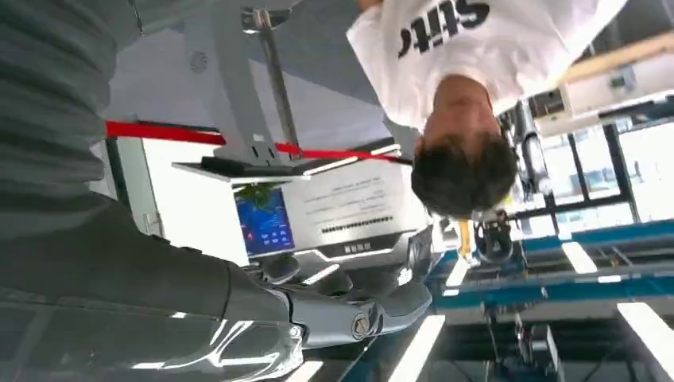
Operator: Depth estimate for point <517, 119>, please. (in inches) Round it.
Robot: 75 in or so.
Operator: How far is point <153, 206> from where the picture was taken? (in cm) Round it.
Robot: 309 cm.
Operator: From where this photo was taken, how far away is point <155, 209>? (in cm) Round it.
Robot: Close to 309 cm.
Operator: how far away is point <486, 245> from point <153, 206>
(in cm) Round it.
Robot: The distance is about 276 cm.
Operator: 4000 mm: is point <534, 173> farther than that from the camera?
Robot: No
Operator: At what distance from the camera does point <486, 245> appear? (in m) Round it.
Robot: The depth is 1.95 m.
